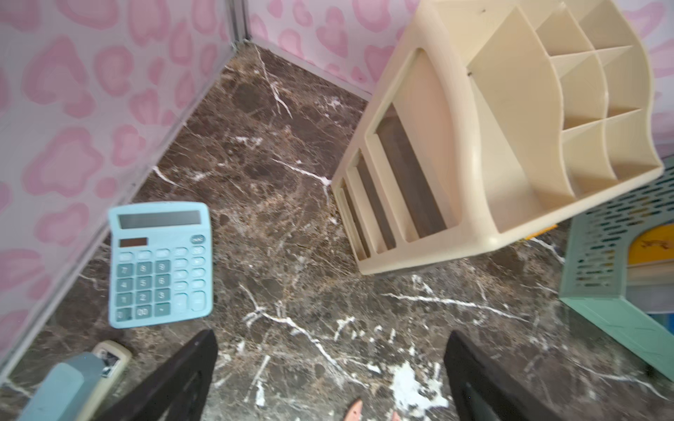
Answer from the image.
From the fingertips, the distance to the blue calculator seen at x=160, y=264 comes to 309 mm.
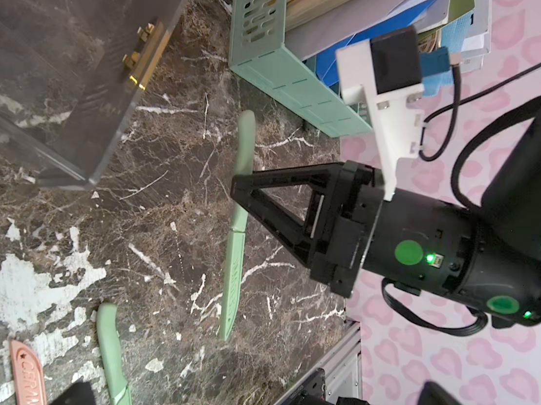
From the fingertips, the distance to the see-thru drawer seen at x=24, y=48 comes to 304 mm.
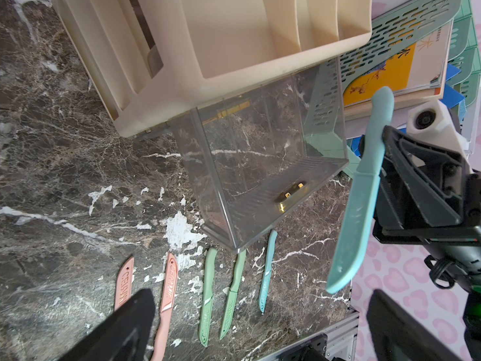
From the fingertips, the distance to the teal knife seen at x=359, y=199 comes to 96 mm.
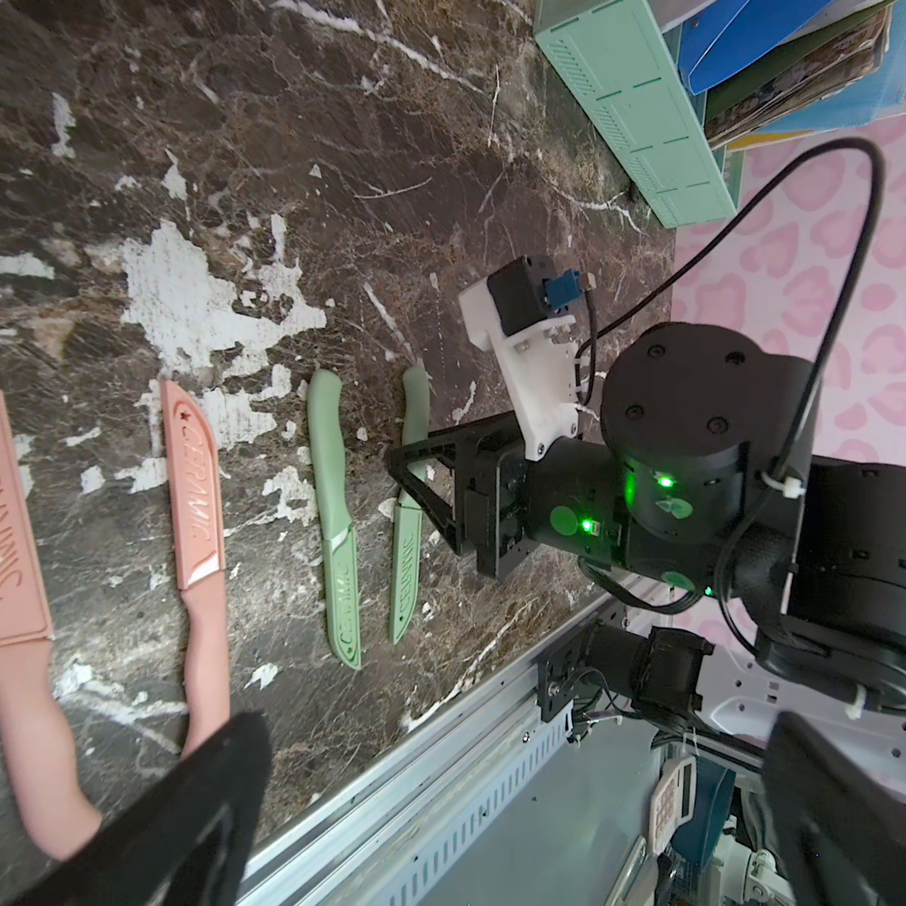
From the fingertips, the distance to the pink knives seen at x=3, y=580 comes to 201 mm.
